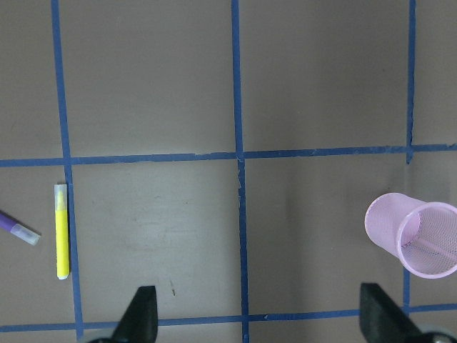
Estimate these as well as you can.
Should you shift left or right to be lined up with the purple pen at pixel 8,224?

I'm going with left.

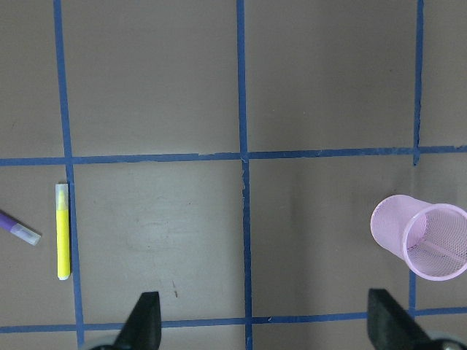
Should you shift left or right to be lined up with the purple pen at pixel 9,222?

I'm going with left.

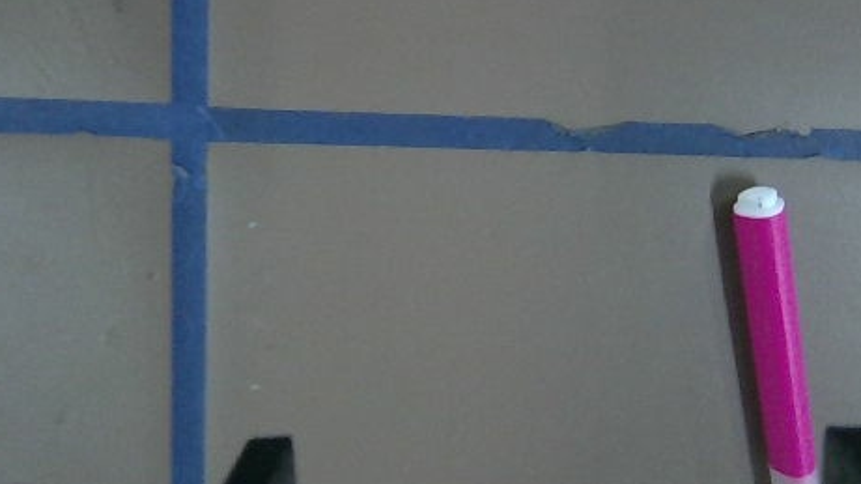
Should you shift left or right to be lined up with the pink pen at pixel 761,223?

I'm going with right.

